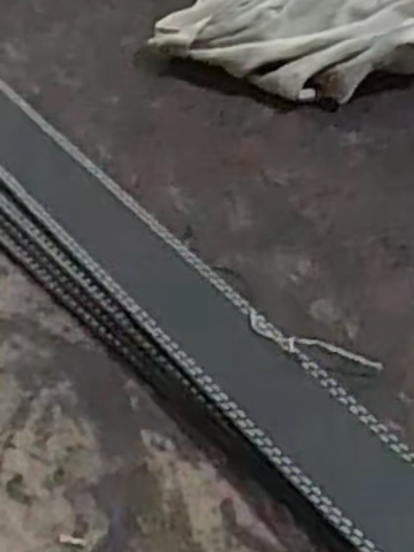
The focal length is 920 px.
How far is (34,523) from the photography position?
26.8cm

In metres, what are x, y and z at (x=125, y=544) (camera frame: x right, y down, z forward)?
(-0.023, 0.074, 0.264)

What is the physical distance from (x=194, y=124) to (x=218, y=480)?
0.162 metres

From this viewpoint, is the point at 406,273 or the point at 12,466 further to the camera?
the point at 406,273

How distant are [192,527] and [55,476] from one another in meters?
0.044

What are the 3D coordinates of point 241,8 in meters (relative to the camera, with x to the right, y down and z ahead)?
(0.015, -0.119, 0.404)

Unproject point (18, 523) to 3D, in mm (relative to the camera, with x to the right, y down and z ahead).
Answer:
(-54, 70, 268)

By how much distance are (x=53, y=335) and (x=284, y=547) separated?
0.104m

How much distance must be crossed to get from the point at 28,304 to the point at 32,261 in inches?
0.68

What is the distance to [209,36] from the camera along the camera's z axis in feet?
1.296

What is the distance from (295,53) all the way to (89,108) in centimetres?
9.1

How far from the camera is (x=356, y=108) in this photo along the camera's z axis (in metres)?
0.387

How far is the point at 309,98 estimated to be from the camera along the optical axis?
0.386 meters

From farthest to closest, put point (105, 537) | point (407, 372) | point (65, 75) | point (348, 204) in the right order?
point (65, 75) → point (348, 204) → point (407, 372) → point (105, 537)

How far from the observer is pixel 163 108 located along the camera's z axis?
1.279ft

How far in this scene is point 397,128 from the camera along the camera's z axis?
1.240 feet

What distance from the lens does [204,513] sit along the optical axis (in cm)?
27.0

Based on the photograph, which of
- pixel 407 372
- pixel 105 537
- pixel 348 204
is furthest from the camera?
pixel 348 204

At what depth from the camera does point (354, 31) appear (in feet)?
1.249

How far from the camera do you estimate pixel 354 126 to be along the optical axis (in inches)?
15.00

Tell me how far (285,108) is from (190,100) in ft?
0.135

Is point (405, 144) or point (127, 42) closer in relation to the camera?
point (405, 144)
